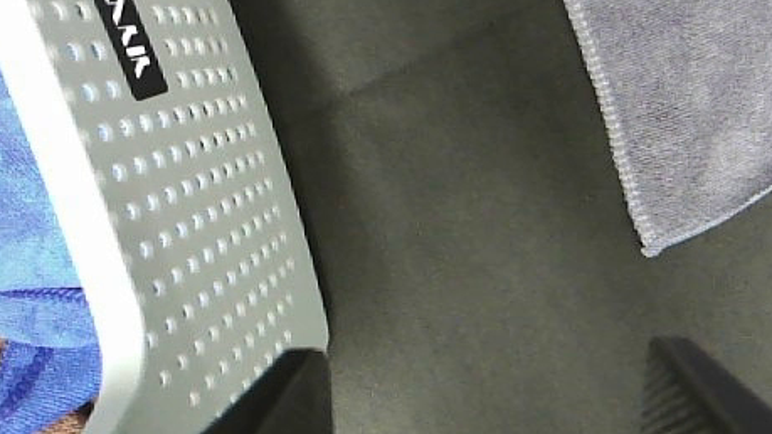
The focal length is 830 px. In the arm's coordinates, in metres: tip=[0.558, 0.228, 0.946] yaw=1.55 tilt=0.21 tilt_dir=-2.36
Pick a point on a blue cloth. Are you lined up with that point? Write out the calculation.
Blue cloth: pixel (14, 290)
Spot straight below the gripper: (552, 151)
Offset right in the picture: about -0.192 m
Offset up in the picture: about -0.051 m
Picture right, in the arm's axes = (cos(yaw), sin(yaw)) = (cos(1.55), sin(1.55)) = (0.021, 1.000)
Picture up, in the arm's axes = (-sin(yaw), cos(yaw)) = (-1.000, 0.021)
Move = offset right * picture right + offset up * picture up = -0.192 * (0.021, 1.000) + (-0.051) * (-1.000, 0.021) = (0.047, -0.193) m
Target = tip + move = (0.558, 0.228) + (0.047, -0.193) = (0.605, 0.035) m
Distance to move = sqrt(0.047^2 + (-0.193)^2) = 0.199 m
Lined up (within 0.02 m)? 0.199 >= 0.02, so no
